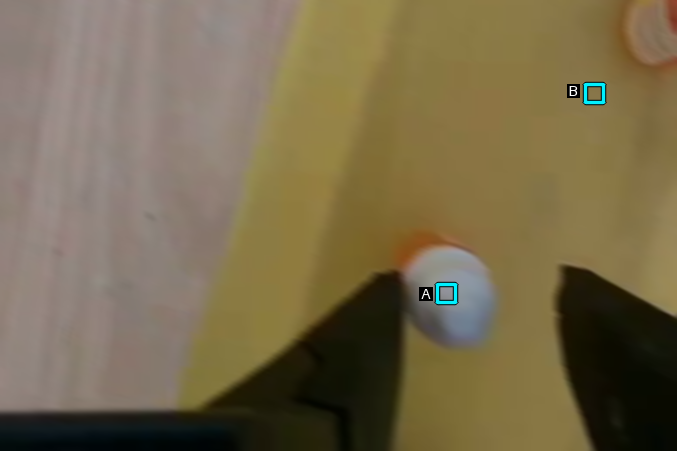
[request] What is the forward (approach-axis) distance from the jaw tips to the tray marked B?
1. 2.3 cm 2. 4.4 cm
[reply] 2. 4.4 cm
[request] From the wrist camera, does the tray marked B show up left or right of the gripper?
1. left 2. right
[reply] 2. right
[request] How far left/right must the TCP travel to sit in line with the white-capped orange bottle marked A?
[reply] left by 0.6 cm
